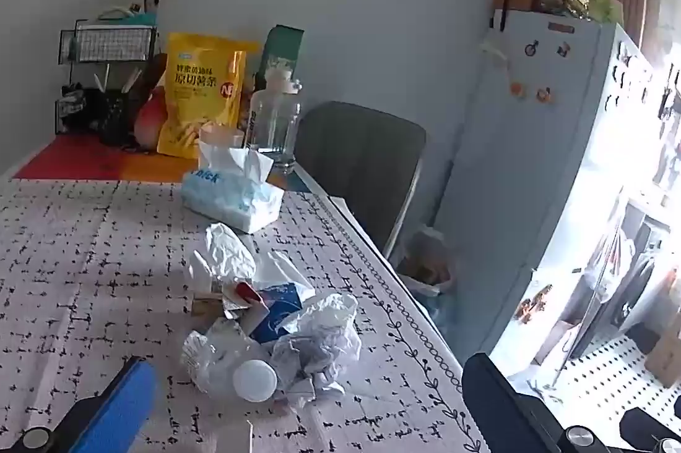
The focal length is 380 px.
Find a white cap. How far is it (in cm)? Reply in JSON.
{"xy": [253, 379], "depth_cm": 27.3}
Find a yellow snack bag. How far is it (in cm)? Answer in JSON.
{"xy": [205, 66], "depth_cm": 75.6}
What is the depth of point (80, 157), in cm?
71.1
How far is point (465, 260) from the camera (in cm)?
136.7
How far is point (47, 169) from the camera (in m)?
0.626
